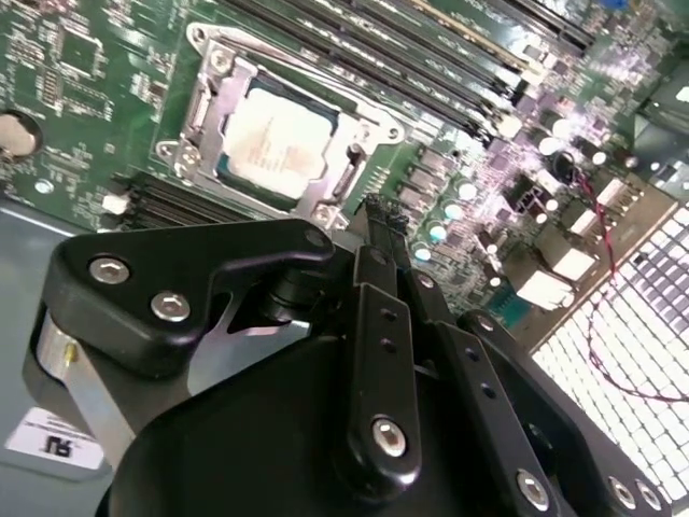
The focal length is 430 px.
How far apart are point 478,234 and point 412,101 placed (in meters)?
0.080

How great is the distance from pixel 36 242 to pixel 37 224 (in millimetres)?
15

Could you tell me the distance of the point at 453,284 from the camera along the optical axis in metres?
0.246

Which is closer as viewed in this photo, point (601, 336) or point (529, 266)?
point (601, 336)

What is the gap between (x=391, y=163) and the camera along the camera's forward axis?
0.207 meters

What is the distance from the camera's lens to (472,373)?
3.38 inches

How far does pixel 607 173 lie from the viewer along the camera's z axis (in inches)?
7.85

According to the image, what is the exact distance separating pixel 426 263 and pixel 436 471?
175 mm

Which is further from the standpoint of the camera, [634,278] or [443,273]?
[443,273]

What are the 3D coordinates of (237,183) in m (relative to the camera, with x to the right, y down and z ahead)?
(-0.052, -0.036, 0.210)

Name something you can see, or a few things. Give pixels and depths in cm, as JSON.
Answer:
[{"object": "cpu cover", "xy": [221, 74], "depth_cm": 18.2}]

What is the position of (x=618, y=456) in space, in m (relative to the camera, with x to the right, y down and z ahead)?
(0.056, 0.041, 0.086)

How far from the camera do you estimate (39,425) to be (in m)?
0.148

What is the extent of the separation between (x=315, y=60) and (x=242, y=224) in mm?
111

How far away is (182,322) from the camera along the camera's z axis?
7.0 centimetres

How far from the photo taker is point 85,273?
0.069 metres

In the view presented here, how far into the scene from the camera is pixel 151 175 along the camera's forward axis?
0.697 ft

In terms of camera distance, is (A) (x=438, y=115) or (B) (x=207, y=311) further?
(A) (x=438, y=115)
